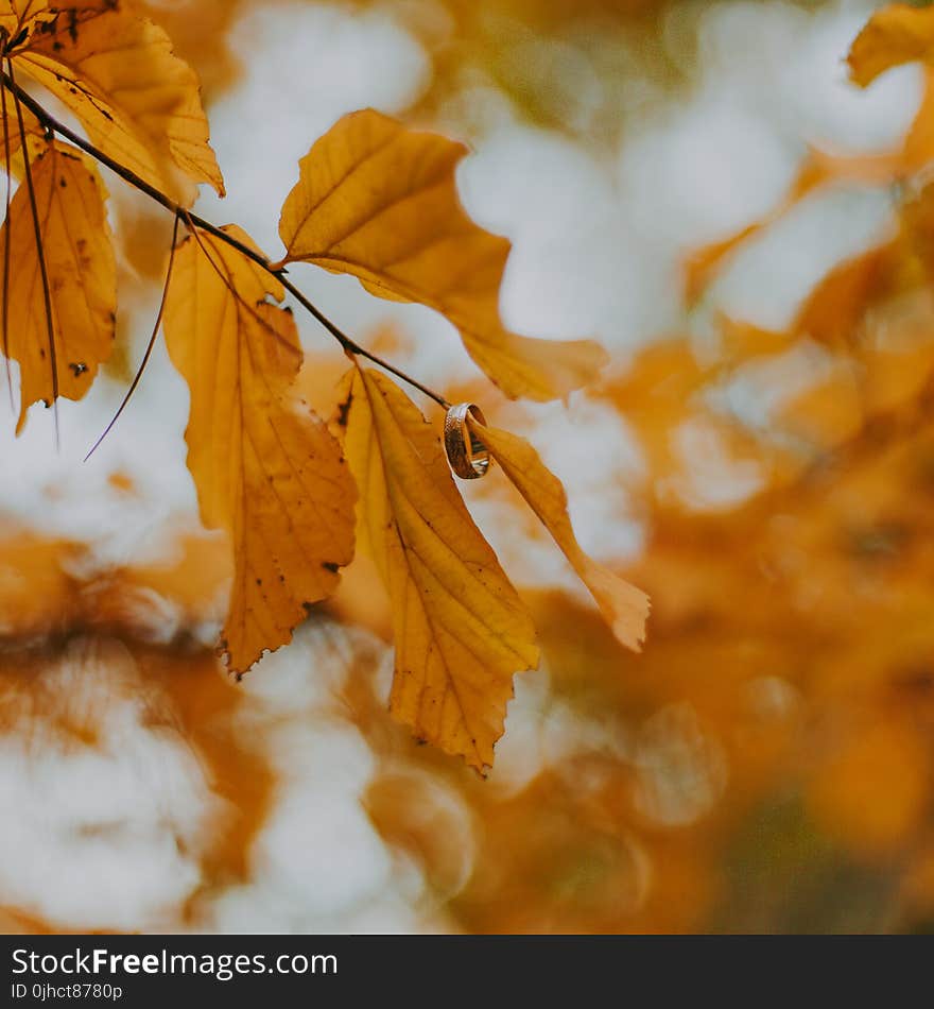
How far off is the golden yellow leaf seen at <257, 444> from whoever took this picture?
a. 10 cm b. 20 cm c. 69 cm d. 37 cm
Answer: d
is the camera less than 21 cm away from the gold ring seen at <465, 442>
a. Yes b. No
Answer: b
Let me know the depth of the thin twig seen at <39, 252>.
a. 20 cm b. 114 cm c. 64 cm d. 36 cm
Answer: d
Of point <107, 74> and point <415, 604>, which sits deeper in the scene?
a. point <415, 604> b. point <107, 74>
Answer: a
Is point <346, 221> out past 50 cm from the camera?
a. Yes b. No
Answer: b
